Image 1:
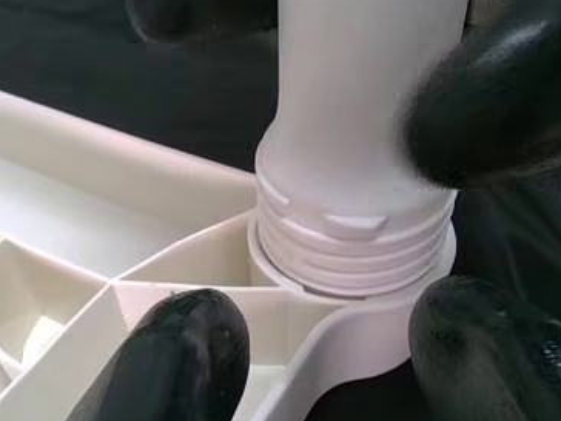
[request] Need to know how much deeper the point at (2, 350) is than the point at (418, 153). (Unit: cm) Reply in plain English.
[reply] How much farther the point at (2, 350) is than the point at (418, 153) from the camera: 7.7 centimeters.
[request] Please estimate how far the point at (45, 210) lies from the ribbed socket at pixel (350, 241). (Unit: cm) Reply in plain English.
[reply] The distance of the point at (45, 210) from the ribbed socket at pixel (350, 241) is about 12.6 centimeters.
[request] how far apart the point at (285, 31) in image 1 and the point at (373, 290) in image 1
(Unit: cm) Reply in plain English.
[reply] The segment joining the point at (285, 31) in image 1 and the point at (373, 290) in image 1 has a length of 6.7 centimeters.
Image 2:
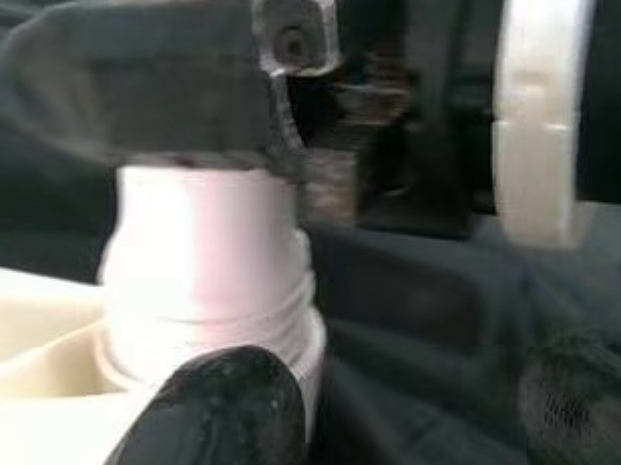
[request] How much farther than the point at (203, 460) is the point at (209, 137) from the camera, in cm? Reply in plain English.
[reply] The camera's distance to the point at (209, 137) is greater than its distance to the point at (203, 460) by 5.3 centimeters.
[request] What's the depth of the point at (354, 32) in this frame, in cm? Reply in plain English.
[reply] Looking through the camera, the point at (354, 32) is about 10.9 centimeters away.
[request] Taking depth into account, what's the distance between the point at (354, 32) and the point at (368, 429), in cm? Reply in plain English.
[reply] Measured in 3D, the distance from the point at (354, 32) to the point at (368, 429) is 15.0 centimeters.
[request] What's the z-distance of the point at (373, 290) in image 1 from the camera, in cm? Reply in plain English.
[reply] The camera sees the point at (373, 290) in image 1 at a depth of 16.2 centimeters.
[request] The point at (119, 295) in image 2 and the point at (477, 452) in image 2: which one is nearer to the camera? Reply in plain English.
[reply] Between the point at (119, 295) in image 2 and the point at (477, 452) in image 2, the lens is nearest to the point at (119, 295) in image 2.
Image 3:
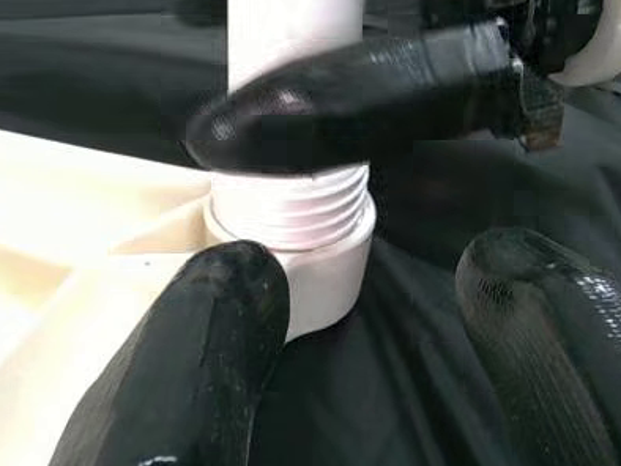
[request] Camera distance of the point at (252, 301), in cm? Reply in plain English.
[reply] The point at (252, 301) has a depth from the camera of 8.1 centimeters.
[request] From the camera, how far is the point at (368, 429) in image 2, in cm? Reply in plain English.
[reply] In camera coordinates, the point at (368, 429) in image 2 has a depth of 23.3 centimeters.
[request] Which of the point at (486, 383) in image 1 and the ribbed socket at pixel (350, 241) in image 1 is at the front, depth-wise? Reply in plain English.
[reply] Between the point at (486, 383) in image 1 and the ribbed socket at pixel (350, 241) in image 1, the one closer to the camera is the point at (486, 383) in image 1.
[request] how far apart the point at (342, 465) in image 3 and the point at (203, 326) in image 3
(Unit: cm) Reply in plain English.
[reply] The Euclidean distance from the point at (342, 465) in image 3 to the point at (203, 326) in image 3 measures 13.8 centimeters.
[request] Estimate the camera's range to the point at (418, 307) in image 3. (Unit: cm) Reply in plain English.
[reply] The distance between the camera and the point at (418, 307) in image 3 comes out to 24.5 centimeters.
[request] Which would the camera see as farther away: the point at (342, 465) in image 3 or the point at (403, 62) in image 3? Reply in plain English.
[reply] Of the pair the point at (342, 465) in image 3 and the point at (403, 62) in image 3, the one farther out is the point at (342, 465) in image 3.
